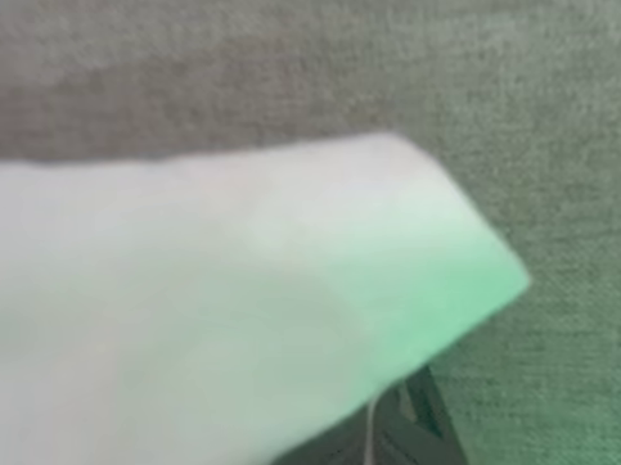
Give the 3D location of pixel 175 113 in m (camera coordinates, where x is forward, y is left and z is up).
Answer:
(0.096, 0.020, 0.018)

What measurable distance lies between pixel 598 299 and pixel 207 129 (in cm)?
6.0

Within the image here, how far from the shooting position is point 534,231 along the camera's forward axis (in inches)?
3.34

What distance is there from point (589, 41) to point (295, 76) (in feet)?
0.13

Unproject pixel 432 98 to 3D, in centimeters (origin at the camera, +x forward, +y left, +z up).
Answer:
(8.7, -1.7, 1.8)

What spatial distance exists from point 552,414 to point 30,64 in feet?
0.31

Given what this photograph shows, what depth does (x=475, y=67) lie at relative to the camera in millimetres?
85

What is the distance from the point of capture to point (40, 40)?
101 millimetres

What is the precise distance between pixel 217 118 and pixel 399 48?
2.8 centimetres

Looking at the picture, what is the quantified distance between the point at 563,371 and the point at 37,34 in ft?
0.30

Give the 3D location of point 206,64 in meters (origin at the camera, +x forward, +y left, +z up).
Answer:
(0.094, 0.015, 0.024)

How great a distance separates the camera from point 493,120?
0.09 m

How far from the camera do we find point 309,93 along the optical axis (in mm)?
91

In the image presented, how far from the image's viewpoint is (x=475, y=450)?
0.294ft

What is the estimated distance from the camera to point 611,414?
84 millimetres

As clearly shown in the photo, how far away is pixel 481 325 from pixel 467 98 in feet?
0.10

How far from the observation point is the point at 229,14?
0.305ft

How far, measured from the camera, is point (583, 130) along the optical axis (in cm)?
8.2
